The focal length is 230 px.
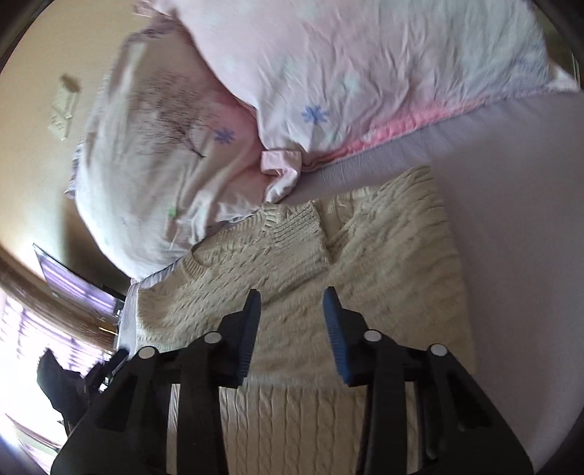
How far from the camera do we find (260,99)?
190mm

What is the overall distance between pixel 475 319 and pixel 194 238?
1.183ft

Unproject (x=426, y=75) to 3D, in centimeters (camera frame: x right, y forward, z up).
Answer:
(12.1, 13.5, 14.6)

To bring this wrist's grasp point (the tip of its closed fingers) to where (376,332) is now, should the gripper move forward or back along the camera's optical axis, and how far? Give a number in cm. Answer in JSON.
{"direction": "back", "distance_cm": 4.9}

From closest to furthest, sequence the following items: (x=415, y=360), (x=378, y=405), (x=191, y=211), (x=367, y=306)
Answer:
(x=378, y=405) < (x=415, y=360) < (x=367, y=306) < (x=191, y=211)

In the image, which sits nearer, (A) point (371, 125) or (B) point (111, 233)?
(A) point (371, 125)

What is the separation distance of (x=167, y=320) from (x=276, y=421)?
0.258 m

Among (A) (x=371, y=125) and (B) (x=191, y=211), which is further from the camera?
(B) (x=191, y=211)

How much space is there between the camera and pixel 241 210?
0.952 ft

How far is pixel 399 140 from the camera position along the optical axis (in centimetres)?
20.6

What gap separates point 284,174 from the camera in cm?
26.4

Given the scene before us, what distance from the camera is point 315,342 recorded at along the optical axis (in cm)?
15.2

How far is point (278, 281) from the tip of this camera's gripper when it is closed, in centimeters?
7.7

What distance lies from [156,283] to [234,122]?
1.124 feet

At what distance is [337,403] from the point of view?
0.118 metres

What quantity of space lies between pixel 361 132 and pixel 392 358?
0.713ft

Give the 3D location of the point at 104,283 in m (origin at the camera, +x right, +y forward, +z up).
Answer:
(-0.901, 0.788, -0.220)

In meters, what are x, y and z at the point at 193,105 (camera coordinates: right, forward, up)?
(-0.121, 0.224, 0.162)

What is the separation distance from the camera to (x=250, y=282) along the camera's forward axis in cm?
23.0

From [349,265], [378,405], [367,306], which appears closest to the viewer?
[378,405]

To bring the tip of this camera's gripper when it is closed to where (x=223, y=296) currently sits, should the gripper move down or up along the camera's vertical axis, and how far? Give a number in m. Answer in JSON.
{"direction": "down", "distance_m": 0.031}

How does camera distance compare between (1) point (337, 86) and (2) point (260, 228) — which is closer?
(1) point (337, 86)

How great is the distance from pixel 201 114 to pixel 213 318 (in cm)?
24.5

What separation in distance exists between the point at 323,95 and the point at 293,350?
0.217 m

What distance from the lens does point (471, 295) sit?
4.08 inches

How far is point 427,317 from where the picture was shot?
108mm

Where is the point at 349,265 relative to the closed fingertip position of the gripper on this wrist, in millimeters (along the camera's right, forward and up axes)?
(42, 37, 16)
